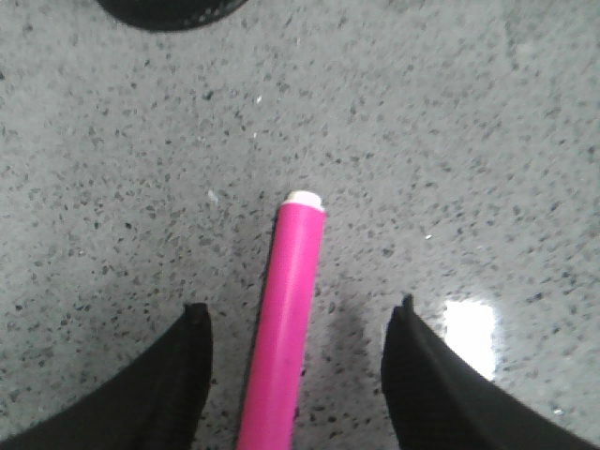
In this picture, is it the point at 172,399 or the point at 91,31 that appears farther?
the point at 91,31

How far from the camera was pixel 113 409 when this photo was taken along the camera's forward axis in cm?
6.9

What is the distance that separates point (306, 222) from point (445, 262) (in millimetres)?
51

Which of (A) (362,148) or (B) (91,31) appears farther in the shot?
(B) (91,31)

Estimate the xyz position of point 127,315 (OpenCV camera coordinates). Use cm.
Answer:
(-6.1, 3.8, 16.4)

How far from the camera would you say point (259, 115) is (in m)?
0.183

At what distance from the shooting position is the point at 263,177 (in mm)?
176

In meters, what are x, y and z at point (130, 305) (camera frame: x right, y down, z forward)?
(-0.060, 0.035, 0.165)

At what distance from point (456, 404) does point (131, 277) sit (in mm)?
128

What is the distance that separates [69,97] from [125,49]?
31 millimetres

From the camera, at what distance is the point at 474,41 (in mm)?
186

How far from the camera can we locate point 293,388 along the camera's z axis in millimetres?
146

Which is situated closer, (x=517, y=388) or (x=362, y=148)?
(x=517, y=388)

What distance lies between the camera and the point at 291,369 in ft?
0.479

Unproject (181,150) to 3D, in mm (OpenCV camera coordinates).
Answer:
(-47, -22, 181)

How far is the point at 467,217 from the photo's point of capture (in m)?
0.166

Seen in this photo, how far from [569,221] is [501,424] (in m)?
0.118

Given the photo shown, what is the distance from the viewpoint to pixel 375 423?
14.9 cm

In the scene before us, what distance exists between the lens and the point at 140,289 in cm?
16.6

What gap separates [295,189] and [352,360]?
6.4 centimetres

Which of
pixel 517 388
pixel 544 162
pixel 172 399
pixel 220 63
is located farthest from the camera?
pixel 220 63

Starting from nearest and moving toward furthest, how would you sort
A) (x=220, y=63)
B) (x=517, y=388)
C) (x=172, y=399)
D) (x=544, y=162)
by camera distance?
1. (x=172, y=399)
2. (x=517, y=388)
3. (x=544, y=162)
4. (x=220, y=63)

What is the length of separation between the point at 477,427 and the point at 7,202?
7.15 inches
